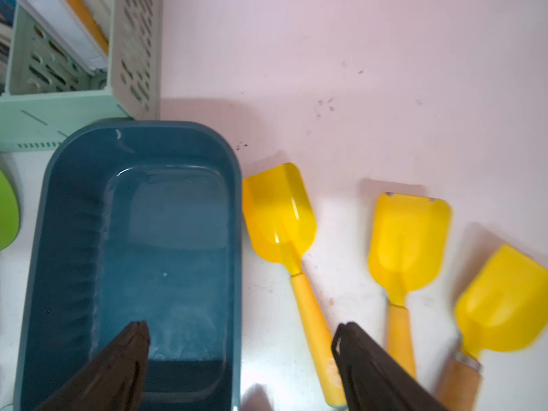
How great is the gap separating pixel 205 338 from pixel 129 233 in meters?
0.127

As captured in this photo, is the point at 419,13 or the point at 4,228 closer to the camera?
the point at 4,228

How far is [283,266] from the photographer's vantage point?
0.242 meters

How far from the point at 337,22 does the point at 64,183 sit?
1.150 feet

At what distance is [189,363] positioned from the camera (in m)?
0.215

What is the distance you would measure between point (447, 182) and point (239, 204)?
23.2cm

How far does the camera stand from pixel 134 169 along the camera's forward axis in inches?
9.37

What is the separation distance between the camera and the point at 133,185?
23.5cm

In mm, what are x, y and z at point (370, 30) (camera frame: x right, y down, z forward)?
(115, -198, 295)

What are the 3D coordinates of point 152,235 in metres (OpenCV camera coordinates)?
(-0.128, 0.029, 0.229)

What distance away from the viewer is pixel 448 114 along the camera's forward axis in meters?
0.286

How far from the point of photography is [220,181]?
24.6 cm

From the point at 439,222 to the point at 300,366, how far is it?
190 millimetres

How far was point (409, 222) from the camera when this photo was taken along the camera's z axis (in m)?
0.243

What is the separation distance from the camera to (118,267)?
222 millimetres

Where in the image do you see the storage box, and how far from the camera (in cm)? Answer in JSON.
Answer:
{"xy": [72, 221], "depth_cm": 21.1}

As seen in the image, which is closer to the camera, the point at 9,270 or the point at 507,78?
the point at 9,270

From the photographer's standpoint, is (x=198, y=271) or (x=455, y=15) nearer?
(x=198, y=271)
